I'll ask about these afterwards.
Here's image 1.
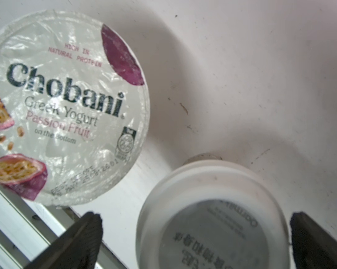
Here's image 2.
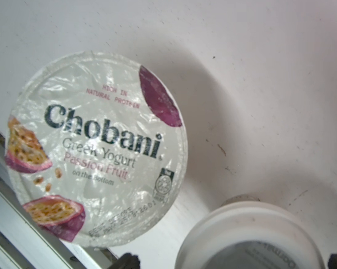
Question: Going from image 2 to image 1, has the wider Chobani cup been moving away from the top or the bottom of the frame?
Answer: the bottom

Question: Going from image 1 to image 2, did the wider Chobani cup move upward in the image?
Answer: no

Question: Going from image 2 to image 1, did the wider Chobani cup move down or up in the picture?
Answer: up

